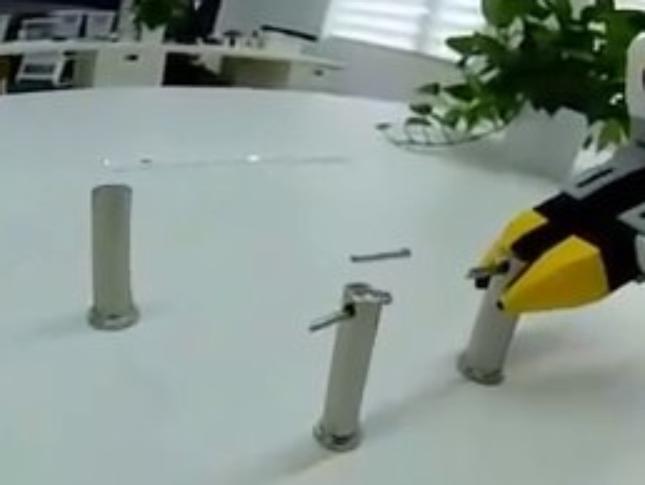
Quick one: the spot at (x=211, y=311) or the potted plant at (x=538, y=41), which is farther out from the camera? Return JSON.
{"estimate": "potted plant at (x=538, y=41)"}
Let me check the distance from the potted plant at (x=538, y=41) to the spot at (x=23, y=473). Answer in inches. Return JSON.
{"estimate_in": 34.6}
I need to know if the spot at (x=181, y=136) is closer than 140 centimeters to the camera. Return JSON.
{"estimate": true}
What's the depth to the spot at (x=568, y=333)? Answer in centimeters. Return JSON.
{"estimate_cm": 30.7}
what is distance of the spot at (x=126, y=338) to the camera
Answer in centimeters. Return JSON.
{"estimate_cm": 23.5}
